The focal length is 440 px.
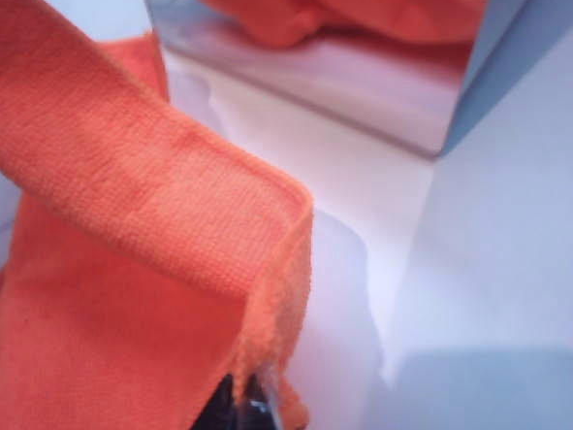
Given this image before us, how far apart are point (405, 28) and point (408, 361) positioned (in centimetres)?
13.3

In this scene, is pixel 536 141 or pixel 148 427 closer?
pixel 148 427

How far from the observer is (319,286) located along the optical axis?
0.654ft

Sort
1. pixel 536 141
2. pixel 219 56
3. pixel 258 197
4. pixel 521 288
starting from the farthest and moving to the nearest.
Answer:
pixel 219 56 → pixel 536 141 → pixel 521 288 → pixel 258 197

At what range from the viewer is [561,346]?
169 millimetres

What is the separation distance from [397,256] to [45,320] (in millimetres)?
165

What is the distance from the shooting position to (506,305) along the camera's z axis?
17.9 centimetres

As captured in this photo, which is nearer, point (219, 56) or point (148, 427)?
point (148, 427)

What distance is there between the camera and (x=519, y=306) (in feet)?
0.583

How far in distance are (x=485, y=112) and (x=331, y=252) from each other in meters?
0.100

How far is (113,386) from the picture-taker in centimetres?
19.0

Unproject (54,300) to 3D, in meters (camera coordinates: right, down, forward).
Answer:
(-0.110, 0.041, 0.211)

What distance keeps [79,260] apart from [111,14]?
0.618 feet

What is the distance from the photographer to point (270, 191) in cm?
16.1

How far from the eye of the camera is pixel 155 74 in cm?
25.9

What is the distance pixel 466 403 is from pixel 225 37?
21.3 cm

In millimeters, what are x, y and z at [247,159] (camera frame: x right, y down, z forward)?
(-14, -20, 163)

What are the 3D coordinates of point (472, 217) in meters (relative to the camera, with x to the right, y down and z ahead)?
(0.082, 0.001, 0.195)

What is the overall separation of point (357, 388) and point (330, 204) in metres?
0.083

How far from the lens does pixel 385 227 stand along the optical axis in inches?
7.99

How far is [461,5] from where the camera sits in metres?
0.155

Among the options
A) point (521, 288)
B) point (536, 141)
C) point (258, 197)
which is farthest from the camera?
point (536, 141)
